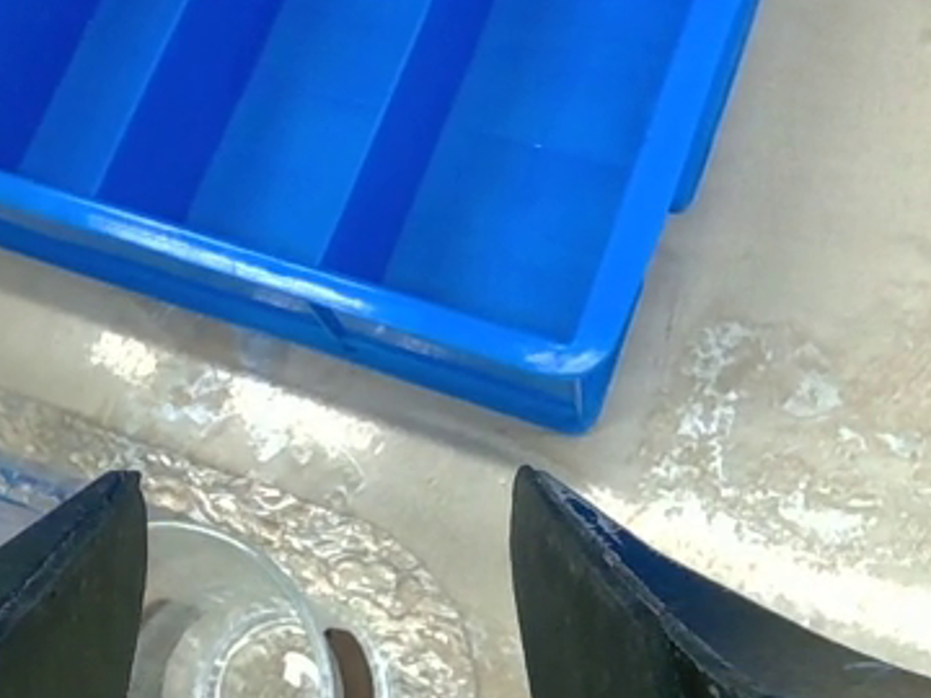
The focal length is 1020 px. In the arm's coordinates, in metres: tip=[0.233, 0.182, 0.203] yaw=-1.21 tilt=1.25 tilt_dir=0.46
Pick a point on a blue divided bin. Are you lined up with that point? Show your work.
Blue divided bin: at (332, 42)
Going straight down, the gripper lands at: (490, 631)
Error right in the picture ≈ -0.047 m
Error up in the picture ≈ 0.220 m
Picture right, in the arm's axes = (cos(yaw), sin(yaw)) = (cos(-1.21), sin(-1.21)) = (0.353, -0.936)
Picture up, in the arm's axes = (-sin(yaw), cos(yaw)) = (0.936, 0.353)
Move = error right × picture right + error up × picture up = -0.047 × (0.353, -0.936) + 0.220 × (0.936, 0.353) = (0.189, 0.122) m
Goal = tip + move = (0.233, 0.182) + (0.189, 0.122) = (0.422, 0.304) m
Length of the move = √(0.189² + 0.122²) = 0.225 m
Lined up (within 0.02 m)? 0.225 ≥ 0.02, so no
